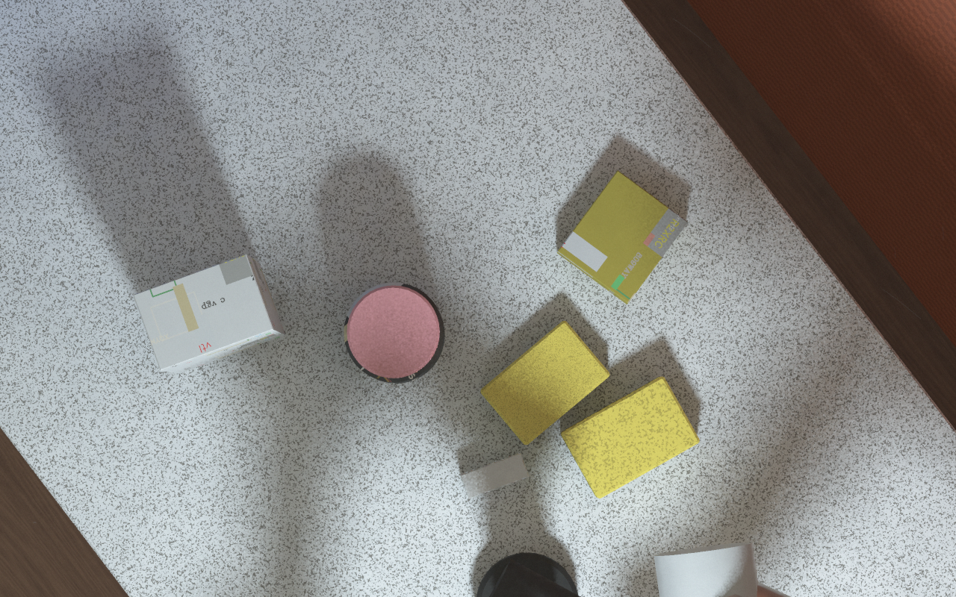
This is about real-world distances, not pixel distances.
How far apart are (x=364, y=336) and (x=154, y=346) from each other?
0.572 ft

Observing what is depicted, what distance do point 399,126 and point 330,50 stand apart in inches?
3.47

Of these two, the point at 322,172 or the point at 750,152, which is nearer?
the point at 322,172

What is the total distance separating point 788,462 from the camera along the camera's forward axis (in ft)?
8.81

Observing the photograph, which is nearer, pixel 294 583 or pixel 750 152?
pixel 294 583

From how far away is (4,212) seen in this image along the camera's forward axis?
2692 millimetres

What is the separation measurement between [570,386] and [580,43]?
0.964 ft

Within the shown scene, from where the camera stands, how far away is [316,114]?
2696mm

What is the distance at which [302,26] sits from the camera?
2.70 metres

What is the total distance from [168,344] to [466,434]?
0.968 feet

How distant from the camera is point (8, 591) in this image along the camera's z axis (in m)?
3.54

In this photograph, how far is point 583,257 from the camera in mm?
2661

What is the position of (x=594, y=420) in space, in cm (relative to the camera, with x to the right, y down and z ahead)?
(9.7, 10.2, 264.6)

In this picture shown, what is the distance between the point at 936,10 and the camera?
2447 millimetres

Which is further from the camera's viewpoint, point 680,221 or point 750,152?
point 750,152

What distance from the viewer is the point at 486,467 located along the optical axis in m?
2.66

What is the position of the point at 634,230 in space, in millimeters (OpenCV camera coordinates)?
(132, -57, 2662)
